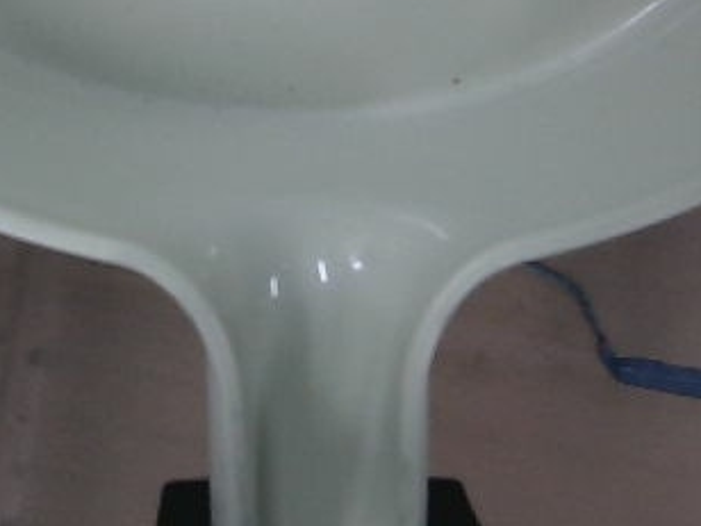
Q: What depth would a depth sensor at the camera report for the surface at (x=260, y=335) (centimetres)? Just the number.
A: 15.6
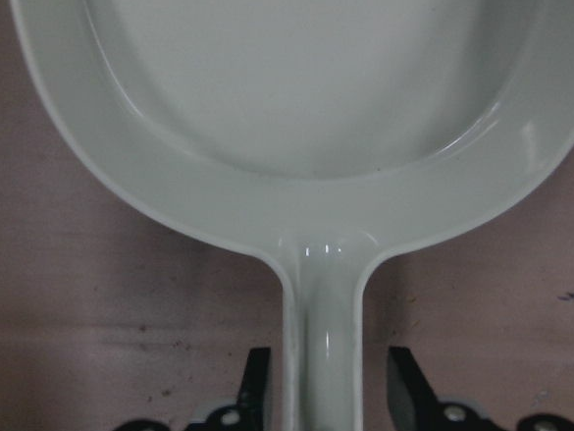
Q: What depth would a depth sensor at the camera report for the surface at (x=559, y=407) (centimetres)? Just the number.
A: 26.2
